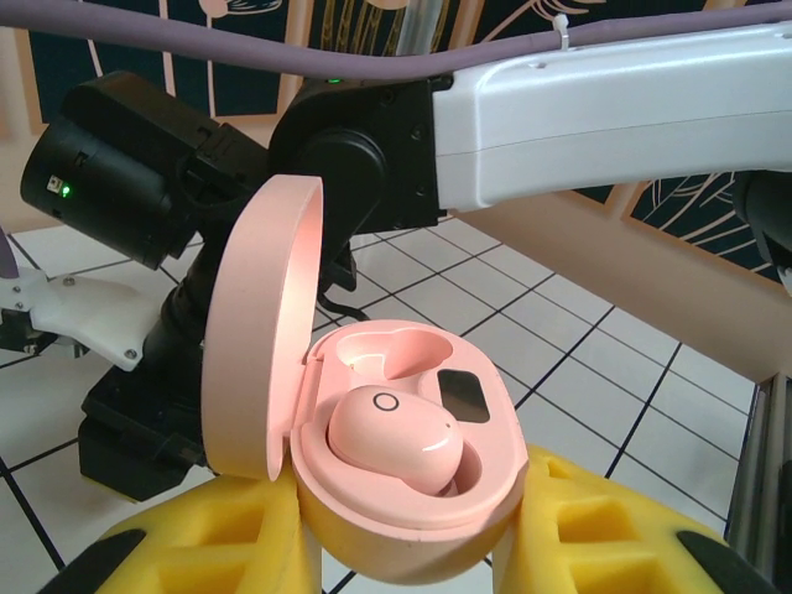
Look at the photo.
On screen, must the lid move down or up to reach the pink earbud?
down
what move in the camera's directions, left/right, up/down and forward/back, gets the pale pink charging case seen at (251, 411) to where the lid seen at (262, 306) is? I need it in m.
right 0.002 m, up 0.014 m, back 0.001 m
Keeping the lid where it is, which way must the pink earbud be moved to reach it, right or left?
left
